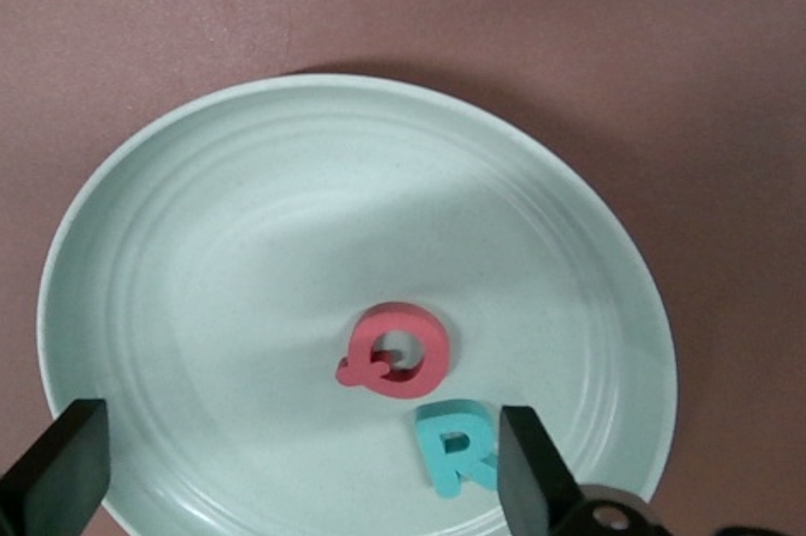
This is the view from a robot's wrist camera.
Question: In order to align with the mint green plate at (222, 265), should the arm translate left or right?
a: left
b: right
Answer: a

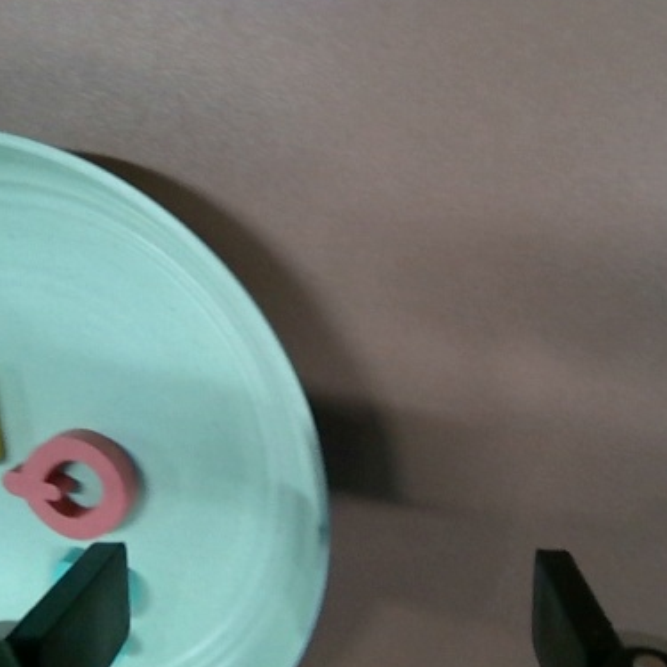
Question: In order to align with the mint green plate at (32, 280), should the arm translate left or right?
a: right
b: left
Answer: b

